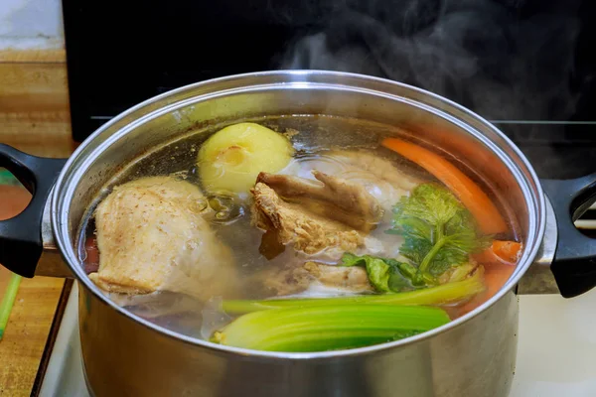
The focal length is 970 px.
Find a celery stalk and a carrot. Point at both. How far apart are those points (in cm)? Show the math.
Celery stalk: pixel (382, 299), depth ≈ 48.6 cm
Carrot: pixel (453, 184), depth ≈ 56.8 cm
Offset in the image plane ≈ 7.6 cm
Depth offset = 56.8 - 48.6 = 8.2 cm
Distance = √(offset in the image plane² + depth offset²) = √(7.6² + 8.2²) = 11.2 cm
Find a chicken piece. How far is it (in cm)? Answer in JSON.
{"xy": [160, 241], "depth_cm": 50.8}
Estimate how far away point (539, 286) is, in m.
0.478
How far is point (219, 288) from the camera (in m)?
0.500
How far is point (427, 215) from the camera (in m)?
0.542
